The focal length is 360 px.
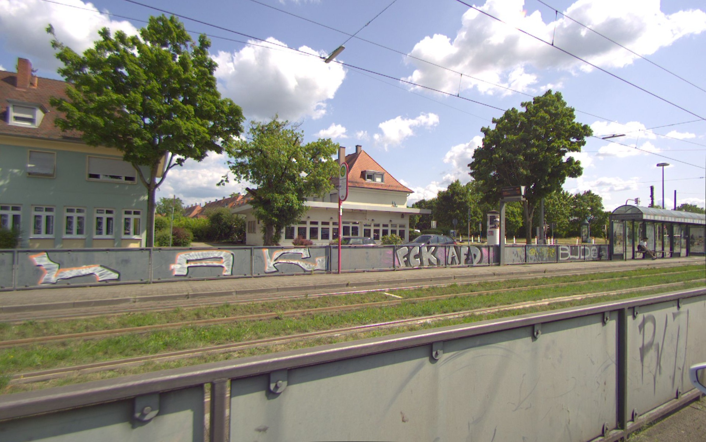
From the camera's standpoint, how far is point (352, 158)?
44.1m

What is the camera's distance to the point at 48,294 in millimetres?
7511

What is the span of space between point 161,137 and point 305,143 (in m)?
10.4

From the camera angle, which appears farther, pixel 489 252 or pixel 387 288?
pixel 489 252

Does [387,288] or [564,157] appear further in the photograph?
[564,157]

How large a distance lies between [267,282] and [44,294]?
458 centimetres

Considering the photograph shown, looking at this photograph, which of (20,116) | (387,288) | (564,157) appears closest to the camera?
(387,288)

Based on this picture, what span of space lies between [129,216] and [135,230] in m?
0.85

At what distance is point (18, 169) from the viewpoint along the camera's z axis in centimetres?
1962

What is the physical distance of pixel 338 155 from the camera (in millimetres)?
47246

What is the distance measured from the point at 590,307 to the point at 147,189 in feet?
67.3

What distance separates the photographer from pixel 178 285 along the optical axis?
8788mm

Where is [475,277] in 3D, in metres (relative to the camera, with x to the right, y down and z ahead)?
(3.93, 1.67, 11.80)

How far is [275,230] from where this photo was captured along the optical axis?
24834mm

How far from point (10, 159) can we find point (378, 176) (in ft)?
107

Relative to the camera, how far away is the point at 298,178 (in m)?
23.9

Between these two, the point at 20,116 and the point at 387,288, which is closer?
the point at 387,288

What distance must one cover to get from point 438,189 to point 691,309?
54.8 meters

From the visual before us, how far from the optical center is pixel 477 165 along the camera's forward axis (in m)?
29.7

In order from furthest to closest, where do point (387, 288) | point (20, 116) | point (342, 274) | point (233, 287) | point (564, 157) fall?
point (564, 157), point (20, 116), point (342, 274), point (387, 288), point (233, 287)

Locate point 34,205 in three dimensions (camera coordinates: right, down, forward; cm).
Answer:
(-1780, -98, 2004)

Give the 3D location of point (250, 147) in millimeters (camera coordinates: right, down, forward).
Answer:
(-6368, -4461, 21991)

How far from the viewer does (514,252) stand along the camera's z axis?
55.4 ft
